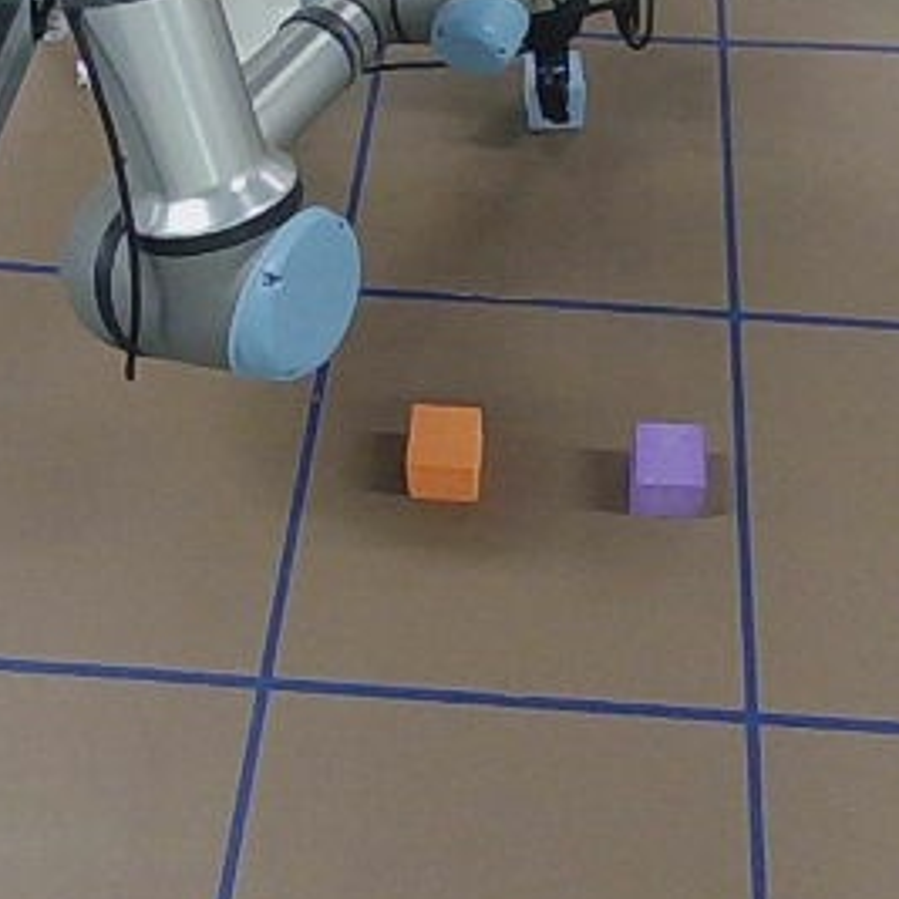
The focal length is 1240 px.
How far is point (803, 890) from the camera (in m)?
0.930
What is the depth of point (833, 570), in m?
1.074
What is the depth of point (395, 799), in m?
0.963
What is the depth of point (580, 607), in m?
1.056
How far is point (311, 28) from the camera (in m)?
1.057
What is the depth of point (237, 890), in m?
0.930
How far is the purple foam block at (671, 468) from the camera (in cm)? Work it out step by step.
Physical size ~ 8.7 cm
Endpoints: (671, 419), (671, 516)
Size in pixels = 516 - 419 = 97 px
Distance from the camera = focal length * physical size / size in pixels = 1240 * 8.7 / 97 = 111.2 cm
